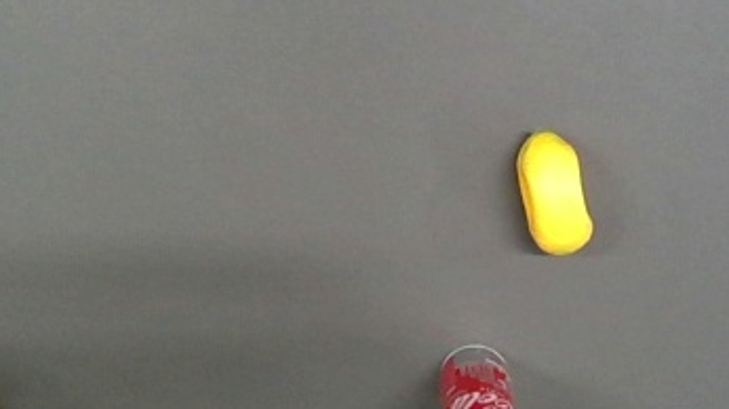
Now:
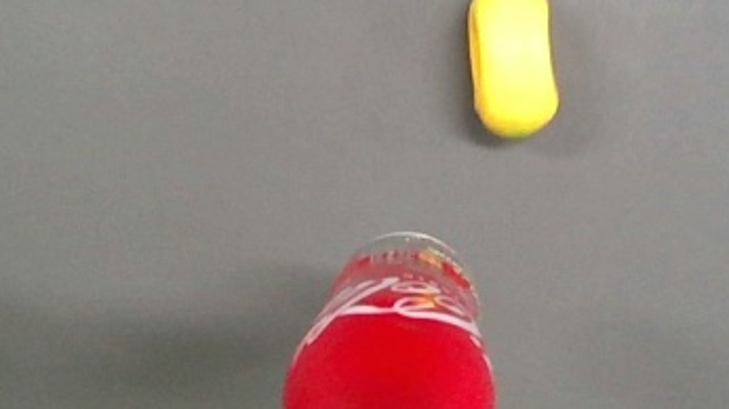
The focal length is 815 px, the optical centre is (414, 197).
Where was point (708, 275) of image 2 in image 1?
[721, 332]
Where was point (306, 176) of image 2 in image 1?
[405, 293]
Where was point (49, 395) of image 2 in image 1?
out of view
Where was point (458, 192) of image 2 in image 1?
[522, 293]
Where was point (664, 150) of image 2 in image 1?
[678, 244]
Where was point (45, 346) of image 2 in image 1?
out of view
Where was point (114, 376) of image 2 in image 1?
out of view
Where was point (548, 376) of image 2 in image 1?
out of view
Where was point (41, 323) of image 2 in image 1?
out of view
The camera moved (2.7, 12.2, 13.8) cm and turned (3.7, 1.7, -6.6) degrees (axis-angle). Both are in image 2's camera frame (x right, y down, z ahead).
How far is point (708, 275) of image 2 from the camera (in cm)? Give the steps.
In image 1: (721, 332)
Lens distortion: small
Without the rotation = (721, 332) rotated by (-3.7, -1.7, 6.6) degrees = (677, 418)
Parallax in y = 418 - 275 = 143 px
Pixels from centre = 418 - 197 = 221 px
Depth = (focal length · move down - pixels from centre · move ahead) / parallax = (815 · 12.2 - 221 · 13.8) / 143 = (9943 - 3049.8) / 143 = 6893.2 / 143 = 48.2 cm
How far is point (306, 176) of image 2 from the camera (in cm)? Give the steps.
In image 1: (405, 293)
Lens distortion: small
Without the rotation = (405, 293) rotated by (-3.7, -1.7, 6.6) degrees = (366, 344)
Parallax in y = 344 - 176 = 168 px
Pixels from centre = 344 - 197 = 147 px
Depth = (focal length · move down - pixels from centre · move ahead) / parallax = (815 · 12.2 - 147 · 13.8) / 168 = (9943 - 2028.6) / 168 = 7914.4 / 168 = 47.1 cm
